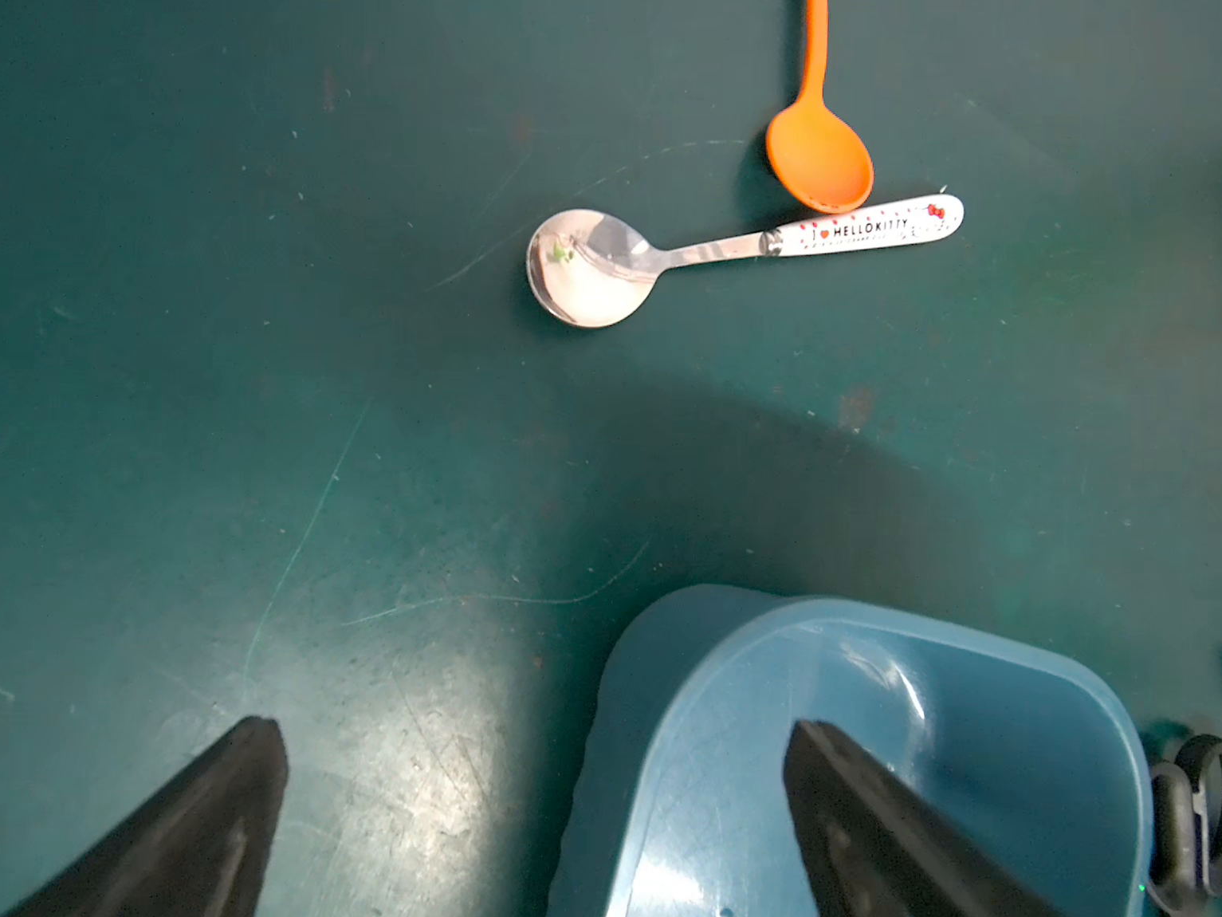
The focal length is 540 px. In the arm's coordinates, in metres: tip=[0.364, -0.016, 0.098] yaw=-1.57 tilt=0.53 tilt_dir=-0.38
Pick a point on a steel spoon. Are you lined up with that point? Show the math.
Steel spoon: pixel (595, 267)
Going straight down, the gripper lands at: (484, 617)
Error right in the picture ≈ 0.034 m
Error up in the picture ≈ 0.106 m
Picture right, in the arm's axes = (cos(yaw), sin(yaw)) = (cos(-1.57), sin(-1.57)) = (0.001, -1.000)
Picture up, in the arm's axes = (-sin(yaw), cos(yaw)) = (1.000, 0.001)
Move = error right * picture right + error up * picture up = 0.034 * (0.001, -1.000) + 0.106 * (1.000, 0.001) = (0.106, -0.034) m
Target = tip + move = (0.364, -0.016) + (0.106, -0.034) = (0.470, -0.050) m
Length of the move = sqrt(0.106^2 + (-0.034)^2) = 0.111 m
Lined up (within 0.02 m)? 0.111 >= 0.02, so no
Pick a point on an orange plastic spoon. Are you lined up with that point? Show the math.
Orange plastic spoon: pixel (818, 154)
Going straight down, the gripper lands at: (484, 617)
Error right in the picture ≈ 0.120 m
Error up in the picture ≈ 0.153 m
Picture right, in the arm's axes = (cos(yaw), sin(yaw)) = (cos(-1.57), sin(-1.57)) = (0.001, -1.000)
Picture up, in the arm's axes = (-sin(yaw), cos(yaw)) = (1.000, 0.001)
Move = error right * picture right + error up * picture up = 0.120 * (0.001, -1.000) + 0.153 * (1.000, 0.001) = (0.153, -0.120) m
Target = tip + move = (0.364, -0.016) + (0.153, -0.120) = (0.517, -0.136) m
Length of the move = sqrt(0.153^2 + (-0.120)^2) = 0.194 m
Lined up (within 0.02 m)? 0.194 >= 0.02, so no
